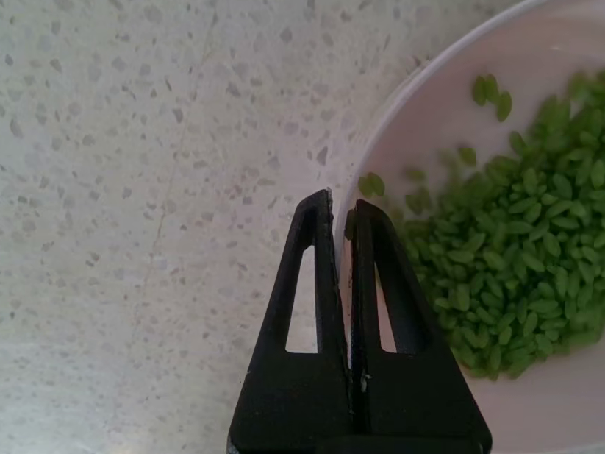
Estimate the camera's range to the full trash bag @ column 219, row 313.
no full trash bag in this image
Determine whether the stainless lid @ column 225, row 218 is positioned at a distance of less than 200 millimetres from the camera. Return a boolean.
not in view
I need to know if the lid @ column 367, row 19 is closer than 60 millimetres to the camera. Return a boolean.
not visible
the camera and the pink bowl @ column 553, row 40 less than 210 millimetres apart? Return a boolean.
true
